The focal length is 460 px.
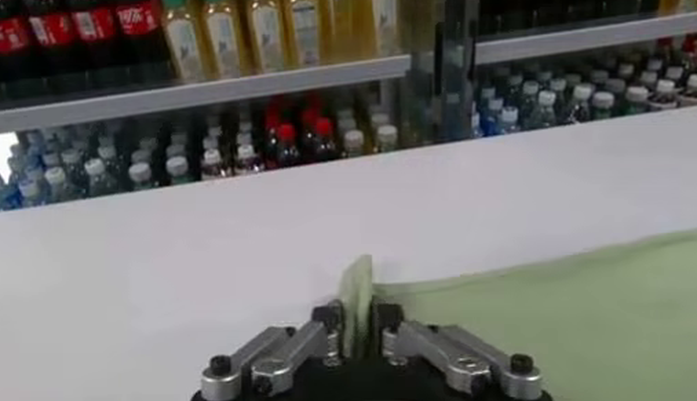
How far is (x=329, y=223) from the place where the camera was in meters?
0.30

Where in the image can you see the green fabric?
[358, 294]

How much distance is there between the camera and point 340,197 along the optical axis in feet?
1.07

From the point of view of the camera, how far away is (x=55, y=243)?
0.987 feet

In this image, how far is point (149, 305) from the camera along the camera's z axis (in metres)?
0.25

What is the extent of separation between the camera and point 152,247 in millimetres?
292

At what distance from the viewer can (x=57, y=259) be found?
0.939ft

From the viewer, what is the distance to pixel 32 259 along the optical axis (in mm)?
287

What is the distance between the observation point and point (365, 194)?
0.33 metres
